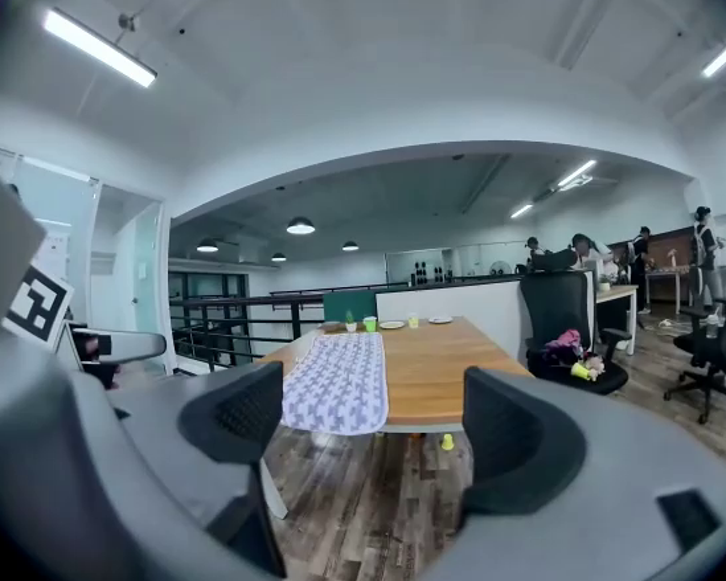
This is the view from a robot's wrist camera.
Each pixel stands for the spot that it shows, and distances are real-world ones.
I'd like to know the distance between the spot at pixel (499, 312) and the spot at pixel (389, 396). A rough figure will do. approx. 119 cm
From this vantage point, how far off is the spot at pixel (540, 271)? A rough figure will do. approx. 115 cm
What's the front-to-back distance from the spot at pixel (275, 371) to the spot at pixel (435, 223), relative to the camera? A rough figure will do. approx. 536 cm
What depth does the camera see the spot at pixel (189, 234) at? A rough figure will do. approx. 437 cm
Guess how far the spot at pixel (389, 396) is from the lens. A rough figure will do. approx. 51 cm
How much distance separates the camera from the spot at pixel (491, 109)? A rough figure will do. approx. 117 cm
